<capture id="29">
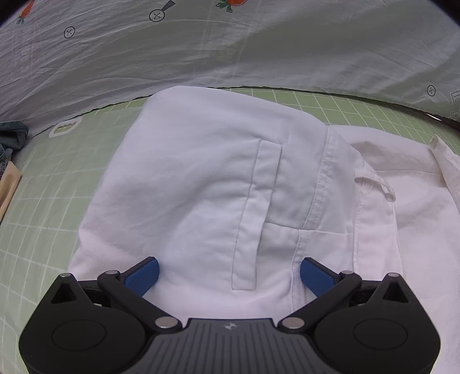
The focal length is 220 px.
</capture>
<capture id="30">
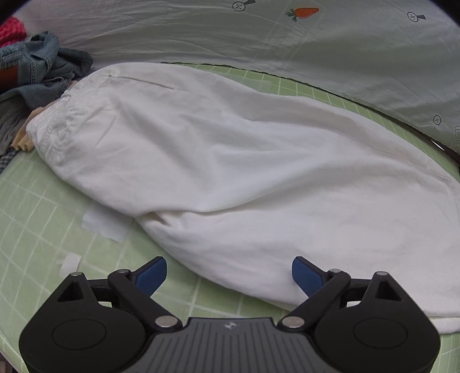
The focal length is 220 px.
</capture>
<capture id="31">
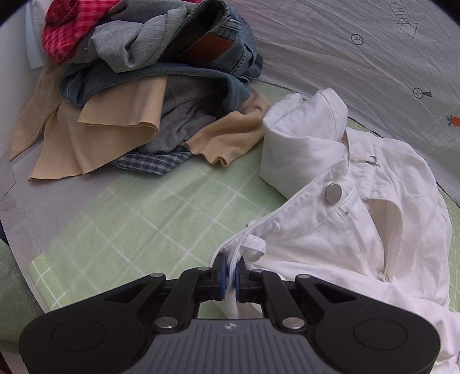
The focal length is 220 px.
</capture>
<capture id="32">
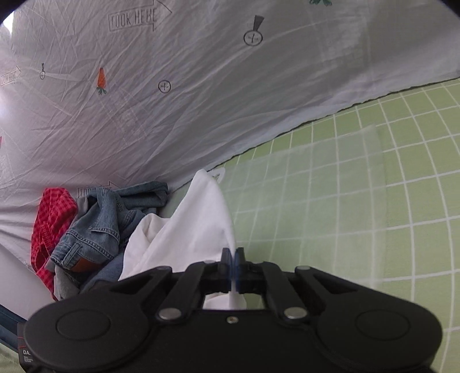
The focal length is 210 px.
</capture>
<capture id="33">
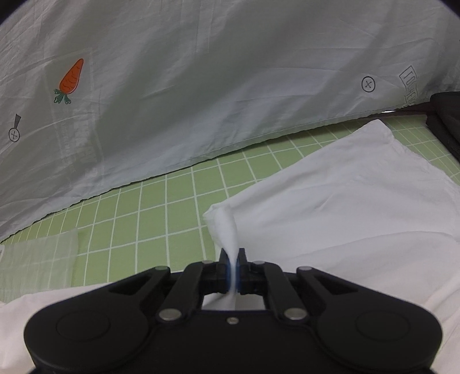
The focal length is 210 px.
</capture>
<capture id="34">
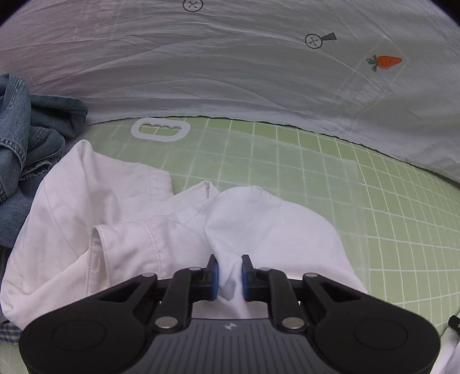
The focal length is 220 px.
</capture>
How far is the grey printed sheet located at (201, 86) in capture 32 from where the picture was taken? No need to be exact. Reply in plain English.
The z-distance from the camera to the grey printed sheet located at (201, 86) in capture 32 is 35 centimeters.

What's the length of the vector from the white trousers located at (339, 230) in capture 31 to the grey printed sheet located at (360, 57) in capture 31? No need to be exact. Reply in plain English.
The estimated distance from the grey printed sheet located at (360, 57) in capture 31 to the white trousers located at (339, 230) in capture 31 is 45 centimeters.

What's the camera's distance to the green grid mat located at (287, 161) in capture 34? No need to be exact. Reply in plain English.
The camera sees the green grid mat located at (287, 161) in capture 34 at a depth of 31 centimeters.

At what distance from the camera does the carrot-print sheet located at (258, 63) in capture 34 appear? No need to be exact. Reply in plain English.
The estimated depth of the carrot-print sheet located at (258, 63) in capture 34 from the camera is 28 centimeters.

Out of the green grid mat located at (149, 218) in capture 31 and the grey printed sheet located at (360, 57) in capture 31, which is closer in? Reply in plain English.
Of the green grid mat located at (149, 218) in capture 31 and the grey printed sheet located at (360, 57) in capture 31, the shallower in depth is the green grid mat.

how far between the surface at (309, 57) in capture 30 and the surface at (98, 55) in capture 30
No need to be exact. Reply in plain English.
Between the surface at (309, 57) in capture 30 and the surface at (98, 55) in capture 30, the distance is 50 centimeters.

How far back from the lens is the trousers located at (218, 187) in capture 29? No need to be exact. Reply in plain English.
Seen from the camera, the trousers located at (218, 187) in capture 29 lies at a depth of 14 centimeters.

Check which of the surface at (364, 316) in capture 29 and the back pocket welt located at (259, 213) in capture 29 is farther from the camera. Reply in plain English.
From the camera's viewpoint, the farther of the surface at (364, 316) in capture 29 and the back pocket welt located at (259, 213) in capture 29 is the back pocket welt located at (259, 213) in capture 29.

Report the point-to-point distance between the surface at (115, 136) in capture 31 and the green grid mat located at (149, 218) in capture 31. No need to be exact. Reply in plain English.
Taking depth into account, the surface at (115, 136) in capture 31 and the green grid mat located at (149, 218) in capture 31 are 12 centimeters apart.

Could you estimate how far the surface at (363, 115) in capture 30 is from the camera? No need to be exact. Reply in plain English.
By my estimate, the surface at (363, 115) in capture 30 is 43 centimeters from the camera.

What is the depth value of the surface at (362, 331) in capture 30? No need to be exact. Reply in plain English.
The surface at (362, 331) in capture 30 lies at roughly 5 centimeters from the camera.

